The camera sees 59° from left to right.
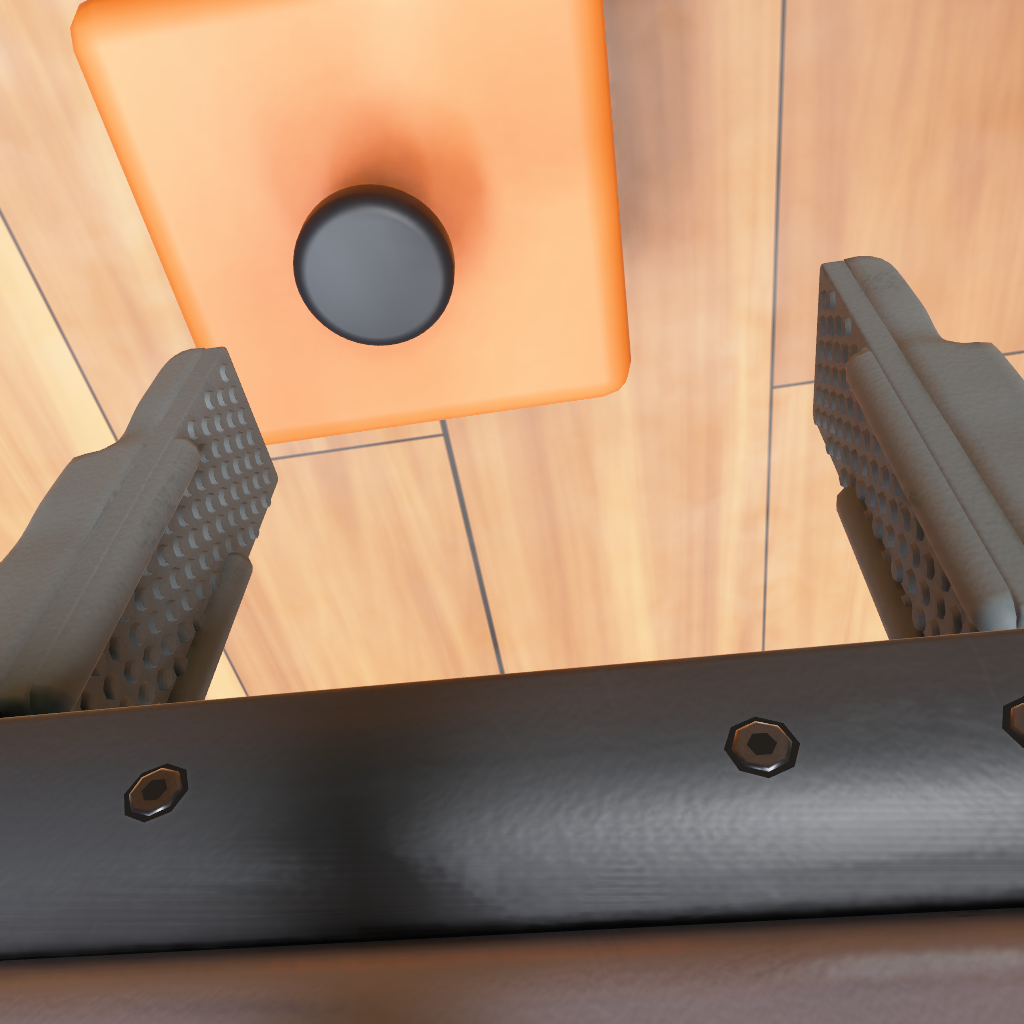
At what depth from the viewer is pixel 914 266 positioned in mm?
351

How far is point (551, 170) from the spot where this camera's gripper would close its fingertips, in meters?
0.107

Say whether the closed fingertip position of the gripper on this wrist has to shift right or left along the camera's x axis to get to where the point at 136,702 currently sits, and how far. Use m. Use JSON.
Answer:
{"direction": "left", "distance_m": 0.048}

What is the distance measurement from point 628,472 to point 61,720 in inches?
13.73

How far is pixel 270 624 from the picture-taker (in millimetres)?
462

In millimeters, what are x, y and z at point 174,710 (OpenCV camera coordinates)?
(-27, 16, 72)

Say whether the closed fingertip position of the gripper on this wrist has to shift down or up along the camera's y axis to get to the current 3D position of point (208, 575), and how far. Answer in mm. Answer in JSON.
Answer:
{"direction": "down", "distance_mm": 31}

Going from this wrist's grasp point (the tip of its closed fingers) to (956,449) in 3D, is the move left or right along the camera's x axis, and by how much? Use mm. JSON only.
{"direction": "right", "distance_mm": 46}

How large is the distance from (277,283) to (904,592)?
7.70 inches

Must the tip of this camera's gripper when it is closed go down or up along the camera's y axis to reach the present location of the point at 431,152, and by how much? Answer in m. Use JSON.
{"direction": "up", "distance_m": 0.070}

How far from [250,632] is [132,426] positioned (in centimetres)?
35.0

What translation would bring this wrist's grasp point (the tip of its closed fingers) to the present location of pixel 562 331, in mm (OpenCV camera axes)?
(13, -31, 113)

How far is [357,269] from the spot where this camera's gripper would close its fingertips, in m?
0.088

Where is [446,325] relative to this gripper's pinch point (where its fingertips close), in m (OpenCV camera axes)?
(-0.021, -0.032, 0.110)

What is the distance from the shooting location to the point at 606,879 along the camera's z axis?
0.055 meters

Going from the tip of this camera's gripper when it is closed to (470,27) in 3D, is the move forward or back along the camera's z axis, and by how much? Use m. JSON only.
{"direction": "forward", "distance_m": 0.062}

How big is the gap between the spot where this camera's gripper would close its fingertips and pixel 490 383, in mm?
124

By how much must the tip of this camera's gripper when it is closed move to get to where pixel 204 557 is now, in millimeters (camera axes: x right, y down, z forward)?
(-47, 29, -20)

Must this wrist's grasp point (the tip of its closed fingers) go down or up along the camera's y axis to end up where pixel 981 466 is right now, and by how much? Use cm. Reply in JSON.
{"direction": "down", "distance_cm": 1.7}

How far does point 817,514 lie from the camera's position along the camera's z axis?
0.427 m
